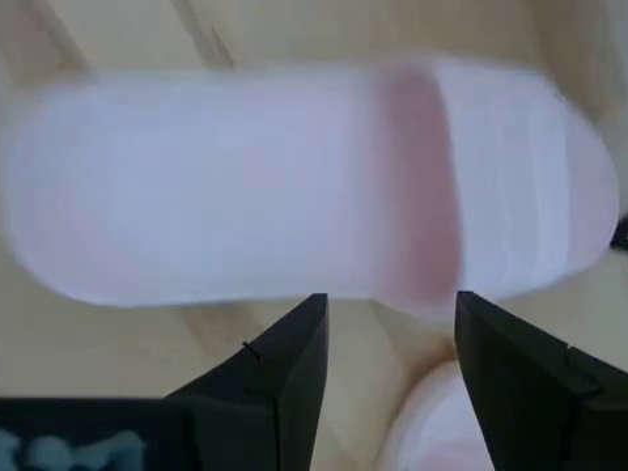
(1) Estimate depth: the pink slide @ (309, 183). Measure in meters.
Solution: Approx. 0.185 metres.
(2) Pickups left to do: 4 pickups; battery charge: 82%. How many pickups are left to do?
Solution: 4 pickups
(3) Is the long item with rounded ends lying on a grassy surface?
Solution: No, the surface looks like wood.
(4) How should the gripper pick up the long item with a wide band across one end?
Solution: Grip it gently by the band.
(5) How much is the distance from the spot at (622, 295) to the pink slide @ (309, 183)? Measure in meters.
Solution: Approx. 0.212 metres.
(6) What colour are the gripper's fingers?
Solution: The gripper's fingers are black.
